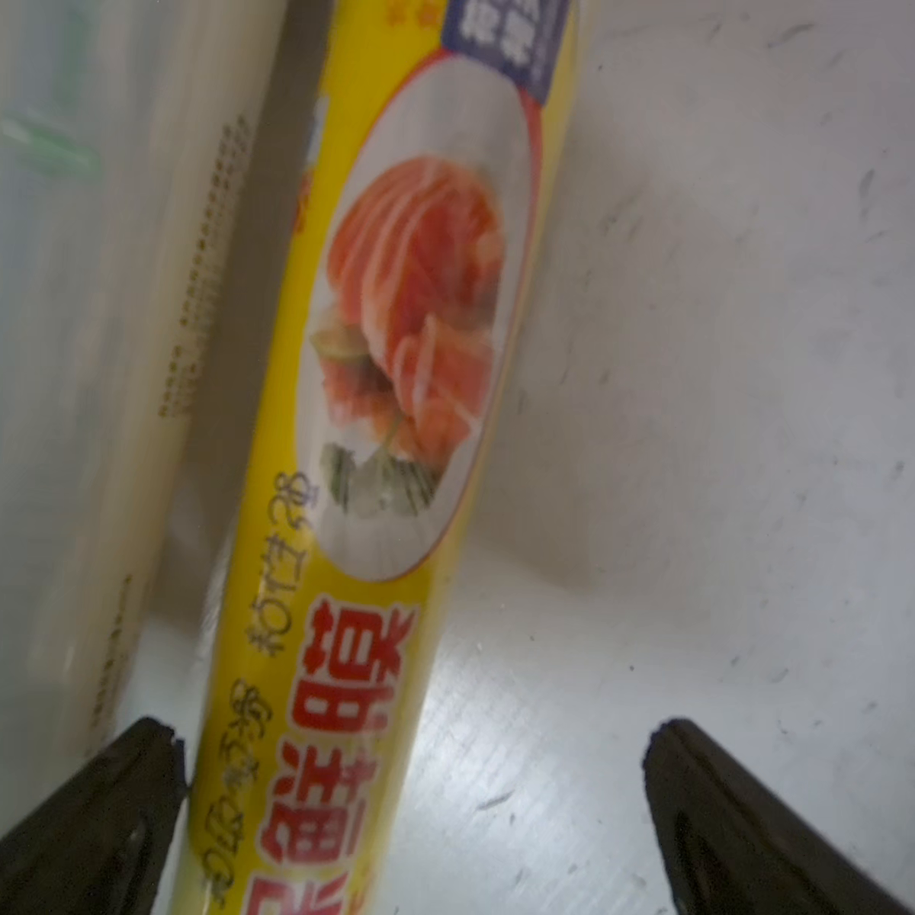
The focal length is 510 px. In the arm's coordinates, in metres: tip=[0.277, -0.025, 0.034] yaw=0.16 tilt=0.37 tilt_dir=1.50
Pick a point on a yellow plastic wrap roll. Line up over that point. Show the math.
Yellow plastic wrap roll: at (382, 396)
Going straight down, the gripper lands at: (406, 669)
Gap right in the image ≈ -0.006 m
Gap up in the image ≈ 0.061 m
Image right, in the arm's axes = (cos(yaw), sin(yaw)) = (cos(0.16), sin(0.16)) = (0.987, 0.159)
Image up, in the arm's axes = (-sin(yaw), cos(yaw)) = (-0.159, 0.987)
Move = gap right · image right + gap up · image up = -0.006 · (0.987, 0.159) + 0.061 · (-0.159, 0.987) = (-0.016, 0.059) m
Goal = tip + move = (0.277, -0.025) + (-0.016, 0.059) = (0.261, 0.034) m
Length of the move = √((-0.016)² + 0.059²) = 0.061 m
Lined up before moving (within 0.02 m)? 0.061 ≥ 0.02, so no
